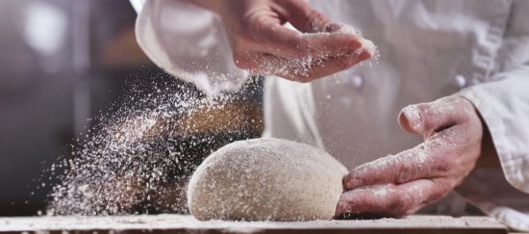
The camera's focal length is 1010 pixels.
Distance, the point at (526,161) to the point at (522,190), in cm? Leave out the unit.
=> 4
Estimate the real-world distance between the round dough near (266,183) and the point at (214,180). I need it in cm. Leave out the unit.
=> 7
distance camera the round dough
I need it in cm. Leave out the unit.
=> 116
Give me the range from the camera to the point at (157,92). I need it in cm. Leave out the unit.
=> 134
How far is the point at (214,180) from where the picture was taken, in cm? Leave out the unit.
=> 119
